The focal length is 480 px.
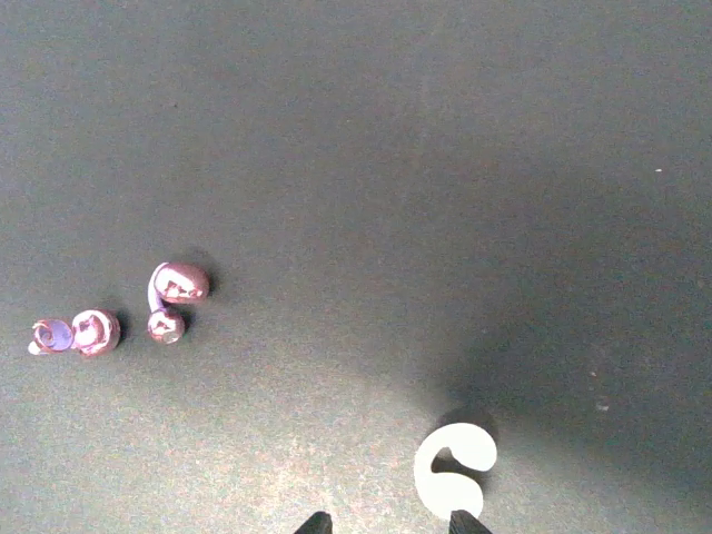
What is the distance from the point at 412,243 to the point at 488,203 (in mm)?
28

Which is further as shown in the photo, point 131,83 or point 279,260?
point 131,83

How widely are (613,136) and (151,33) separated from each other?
0.595 ft

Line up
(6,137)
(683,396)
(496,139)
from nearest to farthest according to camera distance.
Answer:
(683,396)
(496,139)
(6,137)

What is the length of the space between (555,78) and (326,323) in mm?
111

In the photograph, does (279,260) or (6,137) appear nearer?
(279,260)

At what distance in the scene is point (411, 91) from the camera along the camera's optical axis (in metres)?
0.167

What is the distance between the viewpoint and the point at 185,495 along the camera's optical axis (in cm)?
17.5

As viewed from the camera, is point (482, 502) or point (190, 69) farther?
point (190, 69)

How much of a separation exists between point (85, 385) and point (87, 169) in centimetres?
8.7

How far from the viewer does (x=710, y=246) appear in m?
0.136

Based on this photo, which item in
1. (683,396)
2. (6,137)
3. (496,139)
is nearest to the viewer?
(683,396)

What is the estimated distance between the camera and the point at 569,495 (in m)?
0.139

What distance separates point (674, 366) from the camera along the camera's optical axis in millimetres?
135

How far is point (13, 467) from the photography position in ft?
0.646

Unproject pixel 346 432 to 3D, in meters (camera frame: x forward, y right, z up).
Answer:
(0.160, -0.003, -0.055)

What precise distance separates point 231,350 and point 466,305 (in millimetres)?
85

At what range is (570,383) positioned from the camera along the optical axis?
0.468 ft

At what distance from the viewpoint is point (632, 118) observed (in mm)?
145

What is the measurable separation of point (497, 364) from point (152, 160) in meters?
0.151

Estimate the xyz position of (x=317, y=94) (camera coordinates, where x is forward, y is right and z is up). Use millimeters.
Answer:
(176, -14, 63)

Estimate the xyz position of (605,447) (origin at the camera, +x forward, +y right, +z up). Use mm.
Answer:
(138, 74, -53)

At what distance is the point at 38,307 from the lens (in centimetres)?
20.2
